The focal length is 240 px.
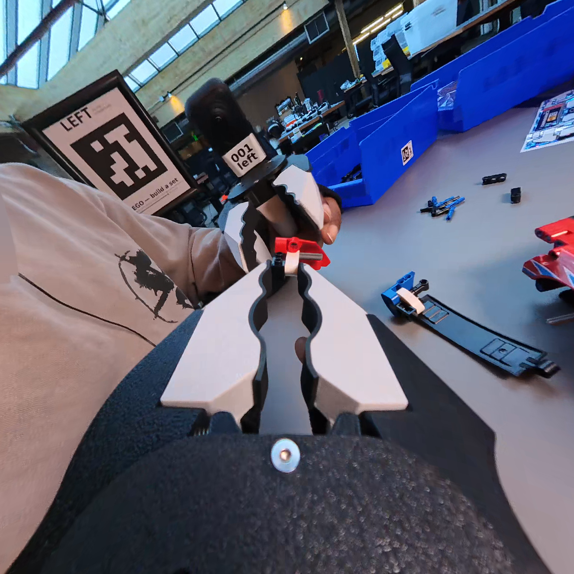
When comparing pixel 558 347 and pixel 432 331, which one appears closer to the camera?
pixel 558 347

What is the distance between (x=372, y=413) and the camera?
6.2cm

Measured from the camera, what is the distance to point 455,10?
2.93 metres

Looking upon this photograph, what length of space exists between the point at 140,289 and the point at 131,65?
5816 mm

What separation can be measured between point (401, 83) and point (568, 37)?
3359mm

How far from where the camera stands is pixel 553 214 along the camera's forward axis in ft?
0.72

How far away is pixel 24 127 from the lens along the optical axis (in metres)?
0.54

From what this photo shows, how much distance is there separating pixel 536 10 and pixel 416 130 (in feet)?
12.12

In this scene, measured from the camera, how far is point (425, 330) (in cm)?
19.4

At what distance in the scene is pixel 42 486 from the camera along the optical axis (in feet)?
0.47

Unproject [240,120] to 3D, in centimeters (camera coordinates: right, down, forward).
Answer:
(-4.4, -15.7, 22.6)

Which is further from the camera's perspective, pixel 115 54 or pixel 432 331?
pixel 115 54

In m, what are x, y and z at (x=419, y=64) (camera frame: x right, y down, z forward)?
(1.479, -2.491, 2.691)

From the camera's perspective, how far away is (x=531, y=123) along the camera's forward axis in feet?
1.21

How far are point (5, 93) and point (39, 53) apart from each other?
35.15 inches

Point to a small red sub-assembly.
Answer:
[302, 256]

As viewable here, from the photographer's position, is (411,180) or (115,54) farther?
(115,54)

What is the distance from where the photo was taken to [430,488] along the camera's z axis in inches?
1.78
